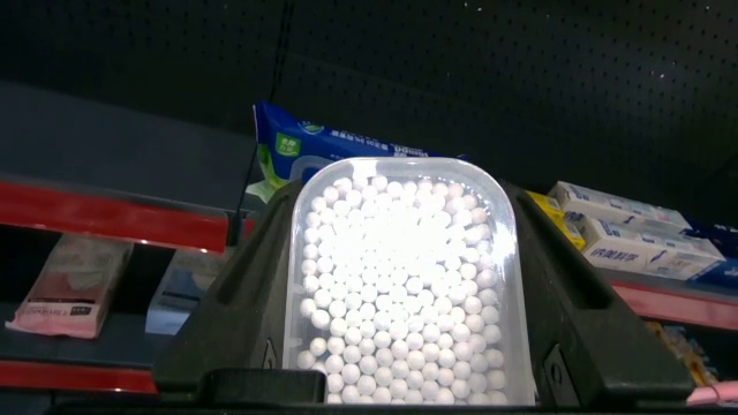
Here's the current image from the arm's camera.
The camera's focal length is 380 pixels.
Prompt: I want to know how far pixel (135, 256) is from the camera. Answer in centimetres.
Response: Maybe 74.7 cm.

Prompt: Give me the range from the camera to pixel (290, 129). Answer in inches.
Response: I'd estimate 12.8 in.

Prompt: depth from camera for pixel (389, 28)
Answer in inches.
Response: Depth: 21.9 in.

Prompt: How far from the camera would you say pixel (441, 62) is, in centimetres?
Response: Estimated at 59.4 cm.

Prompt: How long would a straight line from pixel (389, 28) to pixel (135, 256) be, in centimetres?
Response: My estimate is 64.1 cm.

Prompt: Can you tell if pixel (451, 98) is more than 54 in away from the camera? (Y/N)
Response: N

